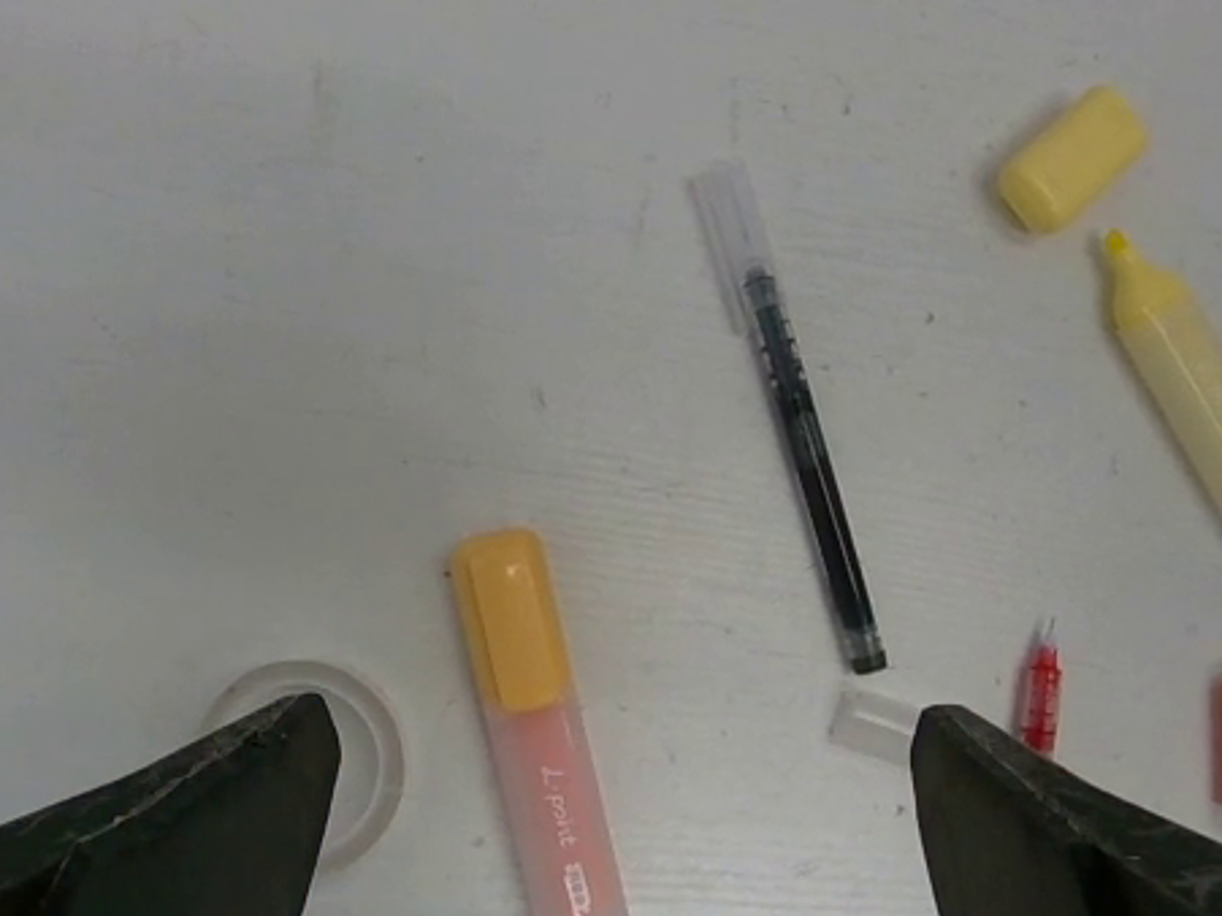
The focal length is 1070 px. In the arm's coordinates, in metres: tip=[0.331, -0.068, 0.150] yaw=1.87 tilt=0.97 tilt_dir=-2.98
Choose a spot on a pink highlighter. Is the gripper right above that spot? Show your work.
Pink highlighter: at (537, 760)
Where the gripper would land: (545, 707)
Offset right in the image ≈ -0.002 m
Offset up in the image ≈ -0.013 m
Image right, in the arm's axes = (cos(yaw), sin(yaw)) = (cos(1.87), sin(1.87)) = (-0.295, 0.956)
Image up, in the arm's axes = (-sin(yaw), cos(yaw)) = (-0.956, -0.295)
Move = offset right × image right + offset up × image up = -0.002 × (-0.295, 0.956) + (-0.013) × (-0.956, -0.295) = (0.013, 0.002) m
Goal = tip + move = (0.331, -0.068) + (0.013, 0.002) = (0.344, -0.066) m
Length of the move = √(0.013² + 0.002²) = 0.013 m
Lined up (within 0.02 m)? 0.013 < 0.02, so yes
